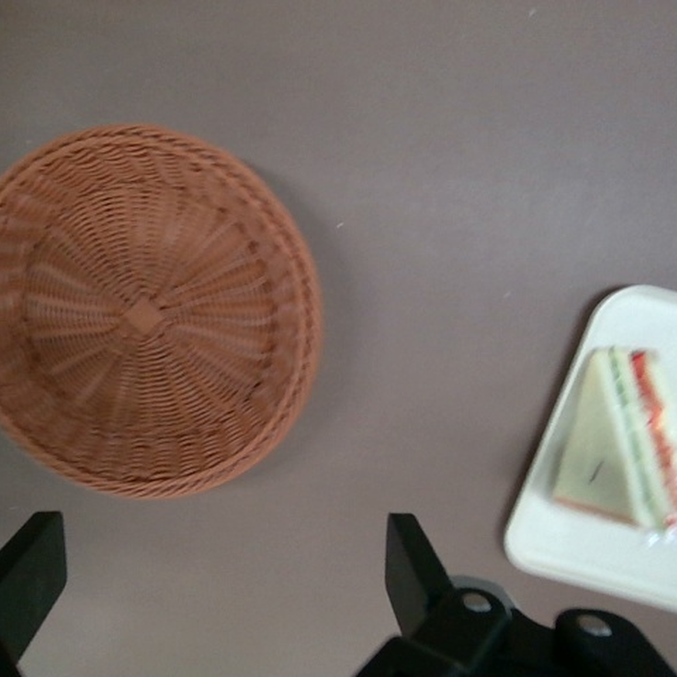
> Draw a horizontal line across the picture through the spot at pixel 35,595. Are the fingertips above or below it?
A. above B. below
A
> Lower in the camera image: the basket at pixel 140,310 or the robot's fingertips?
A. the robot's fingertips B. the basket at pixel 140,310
A
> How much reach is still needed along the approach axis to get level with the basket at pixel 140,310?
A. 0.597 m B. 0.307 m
B
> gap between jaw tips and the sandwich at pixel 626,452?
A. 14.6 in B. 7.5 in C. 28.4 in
A
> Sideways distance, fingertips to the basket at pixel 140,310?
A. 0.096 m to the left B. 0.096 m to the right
A
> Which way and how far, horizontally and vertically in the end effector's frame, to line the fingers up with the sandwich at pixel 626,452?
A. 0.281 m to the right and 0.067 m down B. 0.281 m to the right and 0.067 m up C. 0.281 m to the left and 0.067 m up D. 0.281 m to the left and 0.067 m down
A
